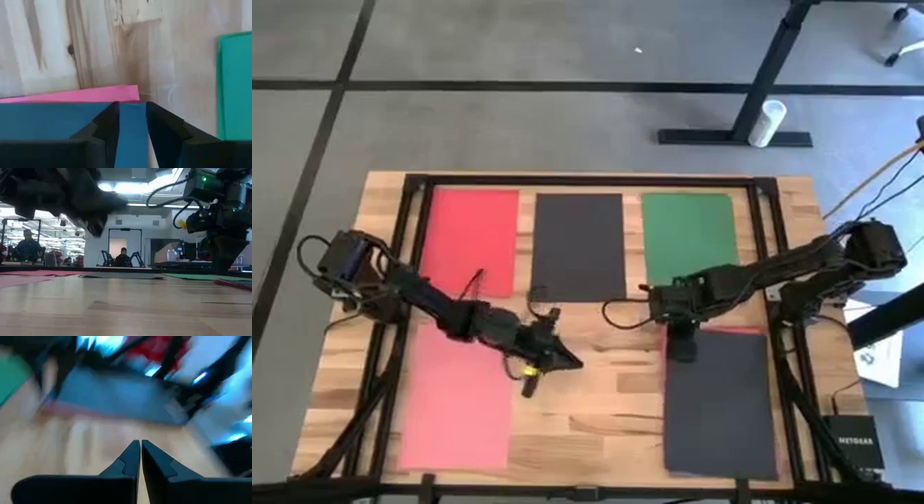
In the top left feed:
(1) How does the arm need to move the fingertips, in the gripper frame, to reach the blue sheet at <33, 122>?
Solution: 8.9 centimetres to the left, 2.3 centimetres down and 1.7 centimetres forward to reach the blue sheet at <33, 122>.
